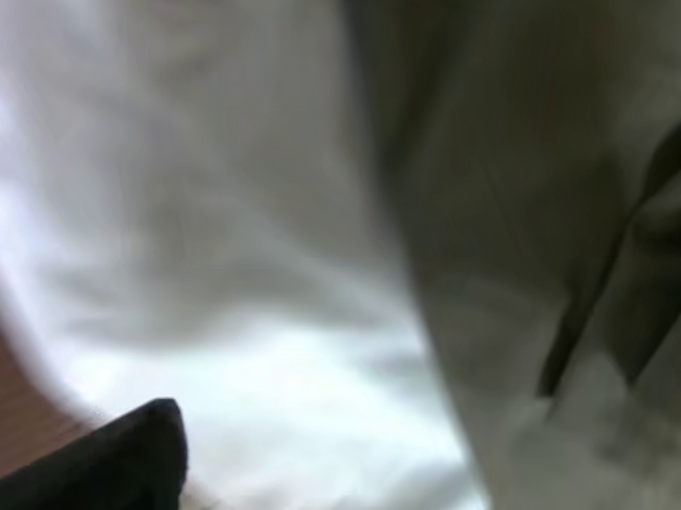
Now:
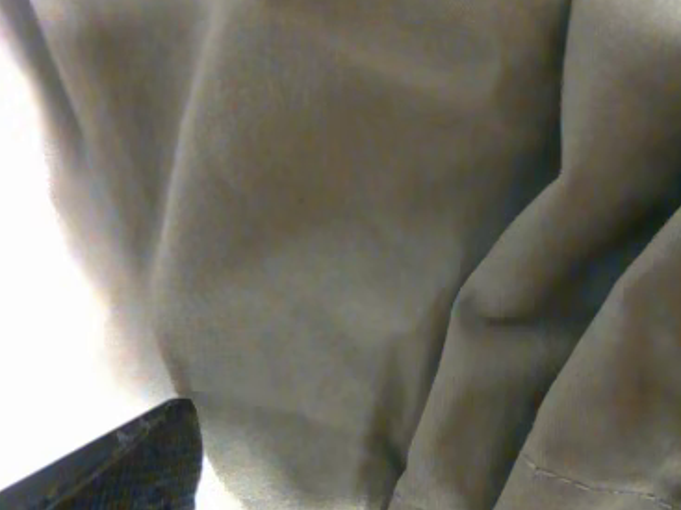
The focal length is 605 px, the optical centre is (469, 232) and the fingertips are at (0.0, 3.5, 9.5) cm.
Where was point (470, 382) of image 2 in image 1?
[637, 283]
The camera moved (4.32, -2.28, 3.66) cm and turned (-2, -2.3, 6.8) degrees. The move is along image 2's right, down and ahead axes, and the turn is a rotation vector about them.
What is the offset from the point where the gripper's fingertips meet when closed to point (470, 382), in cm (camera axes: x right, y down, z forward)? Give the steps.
In image 1: (637, 283)
Lens distortion: small
Without the rotation = (637, 283) rotated by (2, 2.3, -6.8) degrees = (667, 240)
Parallax in x = 667 - 470 = 197 px
Pixels from centre = 667 - 469 = 198 px
Depth = (focal length * move right - pixels from centre * move ahead) / parallax = (605 * 4.32 - 198 * 3.66) / 197 = (2613.6 - 724.68) / 197 = 1888.92 / 197 = 9.6 cm
Right of the camera = (x - centre x) * depth / focal length = (470 - 469) * 9.6 / 605 = 0.0 cm
Down from the camera = (y - centre y) * depth / focal length = (382 - 232) * 9.6 / 605 = 2.4 cm
Offset = (right, down, depth) - fingertips = (0.0, 2.4, 9.6) - (0.0, 3.5, 9.5) = (0.0, -1.1, 0.1) cm
Between the fingers? maybe
